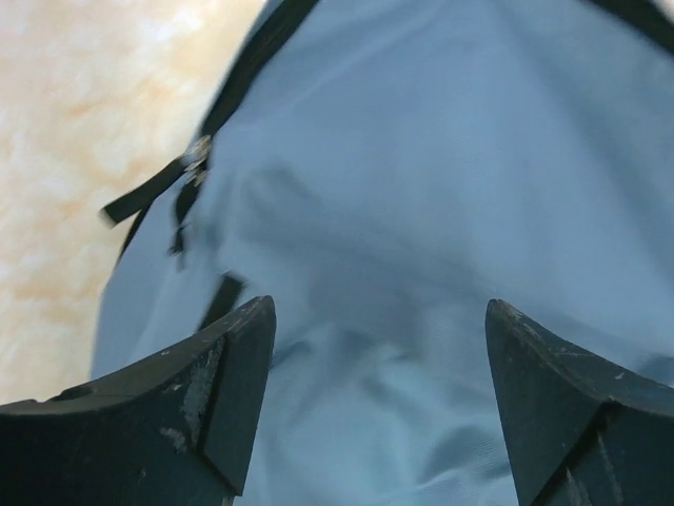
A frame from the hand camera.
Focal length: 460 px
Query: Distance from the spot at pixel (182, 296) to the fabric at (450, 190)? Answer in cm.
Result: 14.0 cm
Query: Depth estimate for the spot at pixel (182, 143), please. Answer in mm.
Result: 336 mm
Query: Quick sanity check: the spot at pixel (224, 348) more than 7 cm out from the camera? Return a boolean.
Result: true
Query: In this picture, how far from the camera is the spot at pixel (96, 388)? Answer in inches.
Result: 3.2 in
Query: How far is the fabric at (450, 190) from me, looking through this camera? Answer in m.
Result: 0.225 m
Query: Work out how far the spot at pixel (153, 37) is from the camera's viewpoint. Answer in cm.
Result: 34.4 cm
